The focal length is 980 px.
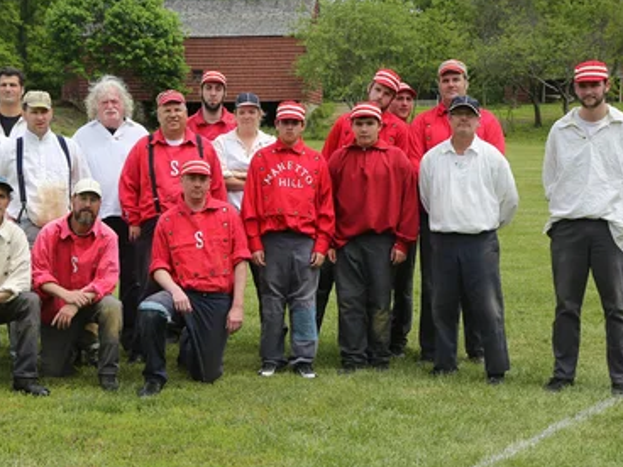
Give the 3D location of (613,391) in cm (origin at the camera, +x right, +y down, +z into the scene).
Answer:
(219, 115, 731)

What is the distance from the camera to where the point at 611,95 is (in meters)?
59.7

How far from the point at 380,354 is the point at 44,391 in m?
2.74

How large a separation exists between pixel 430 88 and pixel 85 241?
52.8 m

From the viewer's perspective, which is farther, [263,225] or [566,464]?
[263,225]

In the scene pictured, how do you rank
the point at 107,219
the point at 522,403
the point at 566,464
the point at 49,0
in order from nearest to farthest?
the point at 566,464
the point at 522,403
the point at 107,219
the point at 49,0

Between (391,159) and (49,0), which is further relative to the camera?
(49,0)

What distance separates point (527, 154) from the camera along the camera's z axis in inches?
1497

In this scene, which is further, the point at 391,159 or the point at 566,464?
the point at 391,159

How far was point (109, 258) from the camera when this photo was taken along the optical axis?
24.4 ft

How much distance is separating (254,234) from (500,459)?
2932 millimetres

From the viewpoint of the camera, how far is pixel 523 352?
29.2ft

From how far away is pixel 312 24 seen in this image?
55296mm

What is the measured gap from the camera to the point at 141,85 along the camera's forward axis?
55078 millimetres

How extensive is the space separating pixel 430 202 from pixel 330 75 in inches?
1737

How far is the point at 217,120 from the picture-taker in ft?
29.0

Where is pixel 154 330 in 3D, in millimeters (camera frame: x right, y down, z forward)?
(-1141, 710, 7118)

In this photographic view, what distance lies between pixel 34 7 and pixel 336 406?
66.4m

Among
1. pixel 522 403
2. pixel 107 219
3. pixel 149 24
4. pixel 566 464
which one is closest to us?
pixel 566 464

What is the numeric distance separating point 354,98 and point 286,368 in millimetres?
44462

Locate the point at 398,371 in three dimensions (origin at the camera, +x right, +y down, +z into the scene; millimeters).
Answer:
(703, 1117, 8038)

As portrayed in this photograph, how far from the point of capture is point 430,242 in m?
8.18

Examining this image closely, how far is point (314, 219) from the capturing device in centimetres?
793
